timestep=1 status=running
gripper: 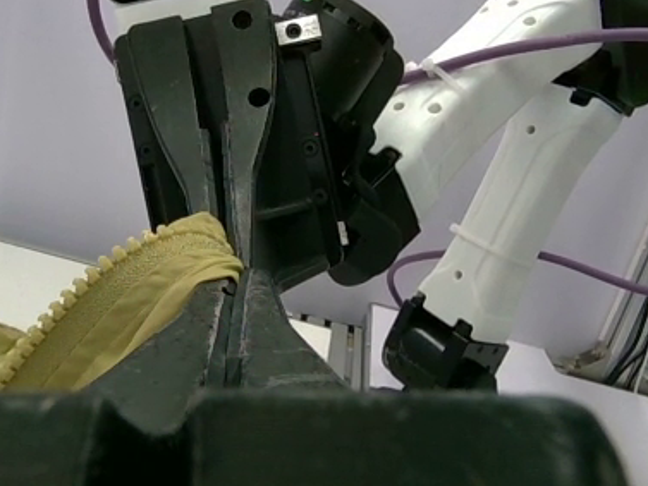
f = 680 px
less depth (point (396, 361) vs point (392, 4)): point (396, 361)
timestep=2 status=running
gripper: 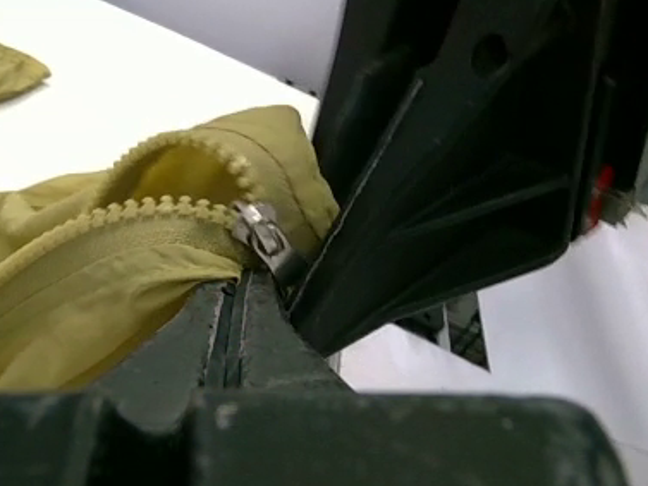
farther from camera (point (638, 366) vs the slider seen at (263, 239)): point (638, 366)
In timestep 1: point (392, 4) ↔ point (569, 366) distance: 48.6 centimetres
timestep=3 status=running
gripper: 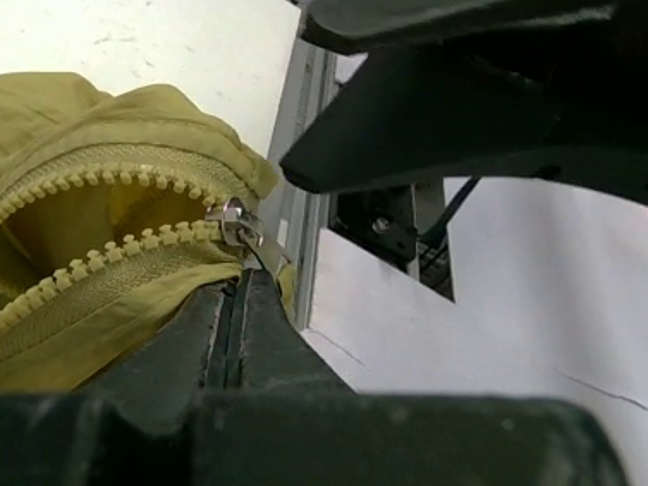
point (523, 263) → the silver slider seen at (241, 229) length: 50.9 centimetres
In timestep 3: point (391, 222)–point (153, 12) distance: 25.5 centimetres
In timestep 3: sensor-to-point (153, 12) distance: 53.1 centimetres
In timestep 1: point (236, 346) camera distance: 10.1 centimetres
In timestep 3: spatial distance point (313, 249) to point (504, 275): 20.6 centimetres
